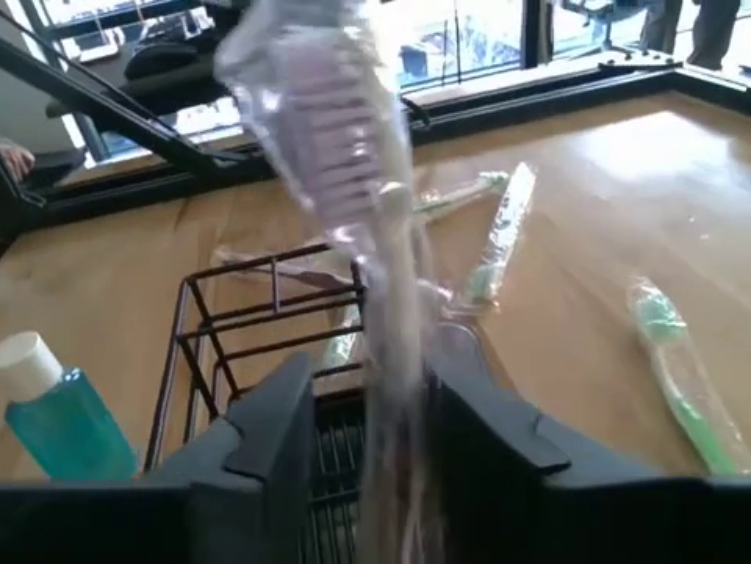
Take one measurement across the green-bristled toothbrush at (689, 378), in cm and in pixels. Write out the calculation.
Actual size ≈ 2.2 cm
Opposite edges: (663, 392), (705, 371)
Size in pixels = sqrt((705 - 663)^2 + (392 - 371)^2) = 47 px
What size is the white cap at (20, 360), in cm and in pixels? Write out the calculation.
Actual size ≈ 2.7 cm
Opposite edges: (4, 338), (43, 392)
Size in pixels = sqrt((43 - 4)^2 + (392 - 338)^2) = 67 px
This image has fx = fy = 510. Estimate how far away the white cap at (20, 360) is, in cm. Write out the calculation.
Depth = focal length * actual size / size in pixels = 510 * 2.7 / 67 = 20.6 cm
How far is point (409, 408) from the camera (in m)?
0.087
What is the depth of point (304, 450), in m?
0.089
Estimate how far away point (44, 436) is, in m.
0.217
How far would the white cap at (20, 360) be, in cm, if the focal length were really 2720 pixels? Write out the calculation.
Depth = focal length * actual size / size in pixels = 2720 * 2.7 / 67 = 109.6 cm
